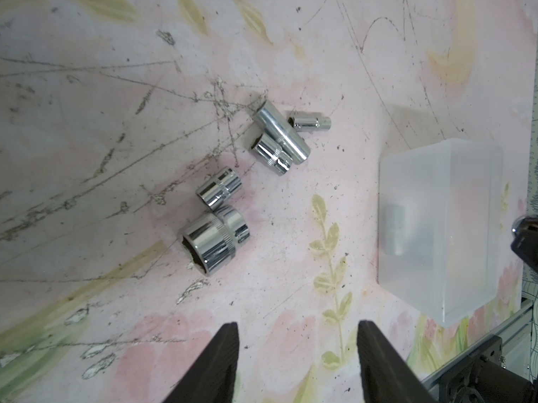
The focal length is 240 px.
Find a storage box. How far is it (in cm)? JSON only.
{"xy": [440, 181], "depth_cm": 19.2}
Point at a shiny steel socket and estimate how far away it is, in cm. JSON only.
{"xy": [268, 117], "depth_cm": 16.4}
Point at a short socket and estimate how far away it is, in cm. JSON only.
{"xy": [223, 184], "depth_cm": 14.8}
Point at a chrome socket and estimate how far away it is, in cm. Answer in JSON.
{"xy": [306, 122], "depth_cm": 18.7}
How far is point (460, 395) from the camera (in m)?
0.342
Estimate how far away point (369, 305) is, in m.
0.252
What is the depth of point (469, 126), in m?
0.352
